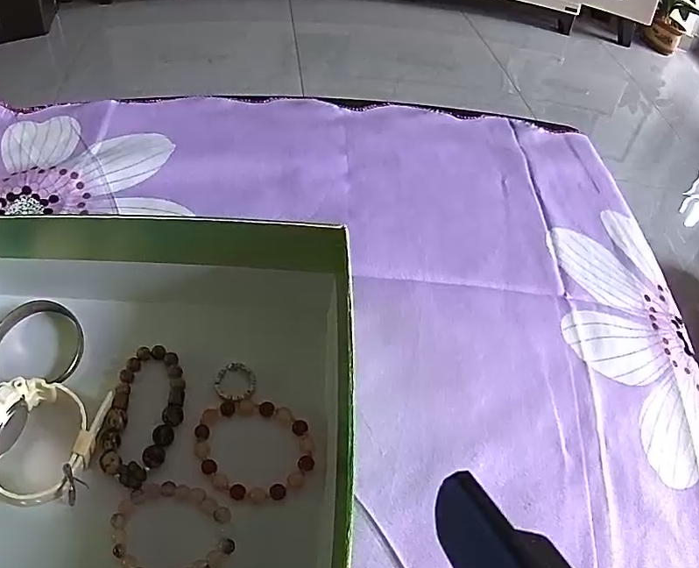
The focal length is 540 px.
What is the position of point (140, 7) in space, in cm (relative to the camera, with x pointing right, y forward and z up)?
(-62.9, 151.5, 93.0)

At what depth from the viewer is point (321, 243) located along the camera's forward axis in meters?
0.27

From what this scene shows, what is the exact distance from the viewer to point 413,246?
1.197 feet

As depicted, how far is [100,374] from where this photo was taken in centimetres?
26.9

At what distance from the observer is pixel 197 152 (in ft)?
1.30

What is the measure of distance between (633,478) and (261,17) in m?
1.60

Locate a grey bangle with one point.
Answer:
(35, 339)

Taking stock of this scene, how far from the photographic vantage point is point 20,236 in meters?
0.25

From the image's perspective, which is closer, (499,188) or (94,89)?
(499,188)

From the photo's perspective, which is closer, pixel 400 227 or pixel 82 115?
pixel 400 227

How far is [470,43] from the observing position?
62.42 inches

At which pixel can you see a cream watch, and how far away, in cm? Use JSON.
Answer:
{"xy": [26, 440], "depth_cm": 23.8}

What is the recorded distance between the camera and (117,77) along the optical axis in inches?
49.24

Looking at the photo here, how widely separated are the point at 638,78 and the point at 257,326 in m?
2.05

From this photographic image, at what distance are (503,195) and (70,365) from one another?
33.5 centimetres

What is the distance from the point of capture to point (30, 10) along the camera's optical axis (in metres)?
1.29

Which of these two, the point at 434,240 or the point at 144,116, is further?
the point at 144,116

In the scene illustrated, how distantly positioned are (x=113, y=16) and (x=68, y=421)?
1.66 meters

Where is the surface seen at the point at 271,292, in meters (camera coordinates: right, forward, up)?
(-0.043, 0.296, -0.005)
